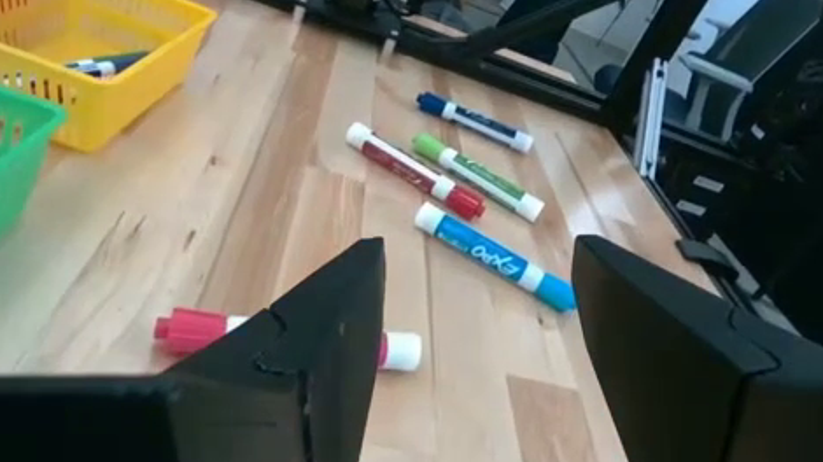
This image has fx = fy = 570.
Moving forward 50 millimetres along where it's aimed, does the hand stay short of the pink marker near <186, 329>?
Yes
Is the pink marker near <186, 329> on the gripper's right or left side?
Left
Report the pink marker near <186, 329>'s offset above or below the gripper's aim line in the gripper frame.
94 millimetres down
